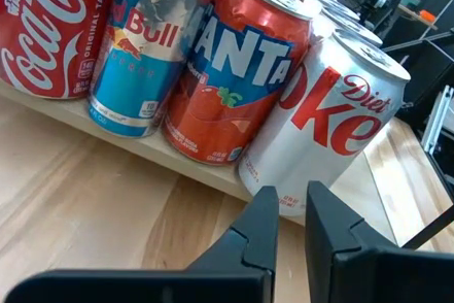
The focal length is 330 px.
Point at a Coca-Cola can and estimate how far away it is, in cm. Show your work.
Position in the image: (338, 105)
Edge pixels: (281, 97), (359, 152)
Size in pixels = √((359 - 281)² + (152 - 97)²) = 95 px
True size ≈ 6.3 cm
Distance = focal length × true size / size in pixels = 330 × 6.3 / 95 = 21.9 cm
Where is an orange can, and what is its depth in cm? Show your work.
Position in the image: (250, 46)
Edge pixels: (194, 48), (278, 98)
Size in pixels = √((278 - 194)² + (98 - 48)²) = 98 px
True size ≈ 6.4 cm
Distance = focal length × true size / size in pixels = 330 × 6.4 / 98 = 21.6 cm
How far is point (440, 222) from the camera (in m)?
0.254
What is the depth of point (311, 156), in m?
0.224
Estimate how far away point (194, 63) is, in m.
0.217
